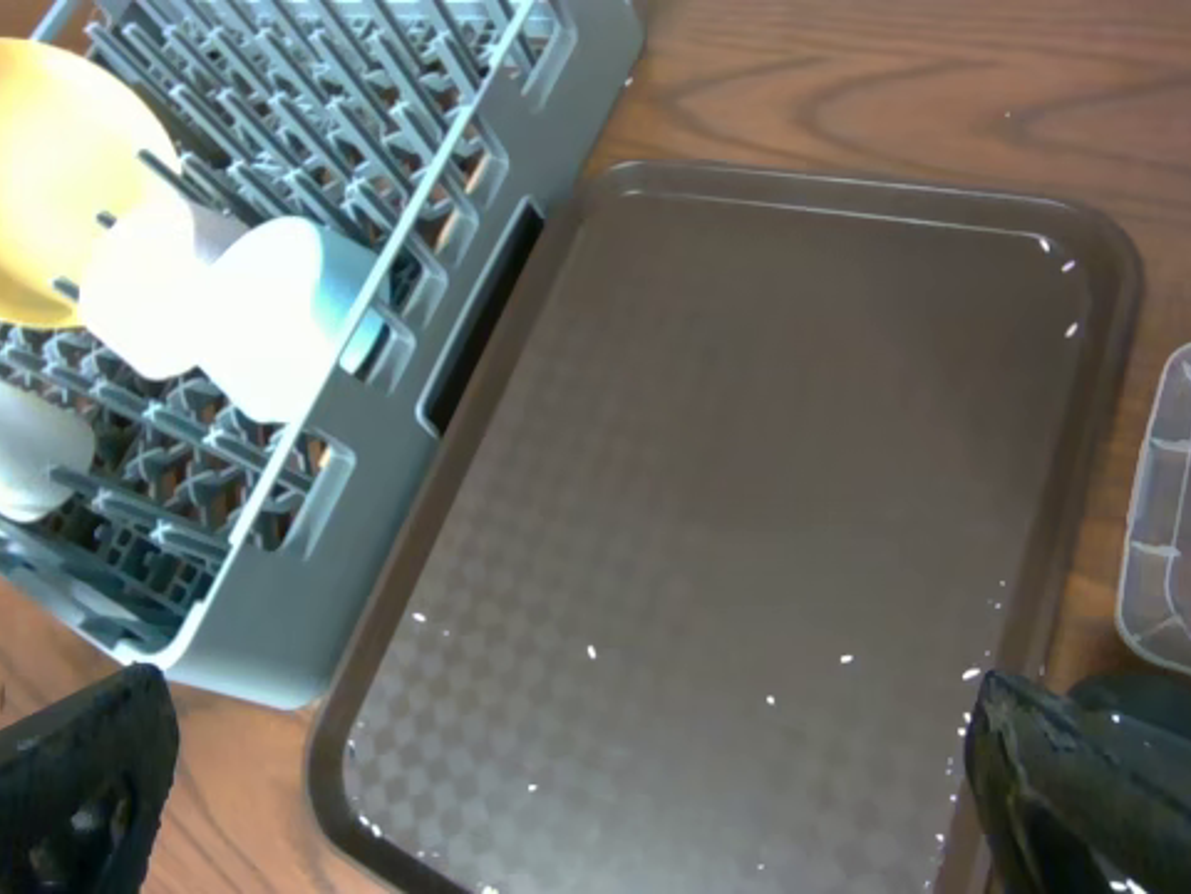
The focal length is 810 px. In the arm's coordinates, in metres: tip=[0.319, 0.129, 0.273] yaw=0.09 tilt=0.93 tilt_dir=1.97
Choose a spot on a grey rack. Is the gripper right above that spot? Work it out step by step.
Grey rack: pixel (477, 98)
Where the gripper would land: (819, 801)
Offset right in the image ≈ -0.121 m
Offset up in the image ≈ 0.336 m
Image right, in the arm's axes = (cos(yaw), sin(yaw)) = (cos(0.09), sin(0.09)) = (0.996, 0.090)
Image up, in the arm's axes = (-sin(yaw), cos(yaw)) = (-0.090, 0.996)
Move = offset right · image right + offset up · image up = -0.121 · (0.996, 0.090) + 0.336 · (-0.090, 0.996) = (-0.151, 0.324) m
New position = tip + move = (0.319, 0.129) + (-0.151, 0.324) = (0.168, 0.453) m
Length of the move = √((-0.151)² + 0.324²) = 0.357 m
Lined up (within 0.02 m)? 0.357 ≥ 0.02, so no
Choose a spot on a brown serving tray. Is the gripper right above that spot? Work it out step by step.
Brown serving tray: pixel (730, 555)
Where the gripper would land: (819, 801)
Offset right in the image ≈ -0.028 m
Offset up in the image ≈ 0.107 m
Image right, in the arm's axes = (cos(yaw), sin(yaw)) = (cos(0.09), sin(0.09)) = (0.996, 0.090)
Image up, in the arm's axes = (-sin(yaw), cos(yaw)) = (-0.090, 0.996)
Move = offset right · image right + offset up · image up = -0.028 · (0.996, 0.090) + 0.107 · (-0.090, 0.996) = (-0.038, 0.104) m
New position = tip + move = (0.319, 0.129) + (-0.038, 0.104) = (0.281, 0.233) m
Length of the move = √((-0.038)² + 0.104²) = 0.111 m
Lined up (within 0.02 m)? 0.111 ≥ 0.02, so no
